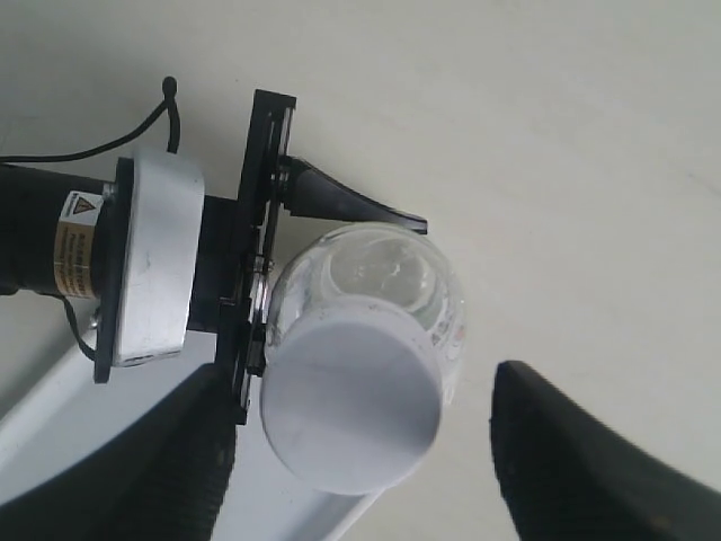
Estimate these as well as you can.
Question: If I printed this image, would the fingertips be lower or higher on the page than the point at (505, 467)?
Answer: In the image, the fingertips appear higher than the point at (505, 467).

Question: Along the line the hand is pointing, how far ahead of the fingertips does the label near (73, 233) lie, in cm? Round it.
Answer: I'd say 12cm.

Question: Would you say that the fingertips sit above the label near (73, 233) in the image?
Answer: No.

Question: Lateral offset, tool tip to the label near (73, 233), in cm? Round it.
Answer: 12cm left or so.

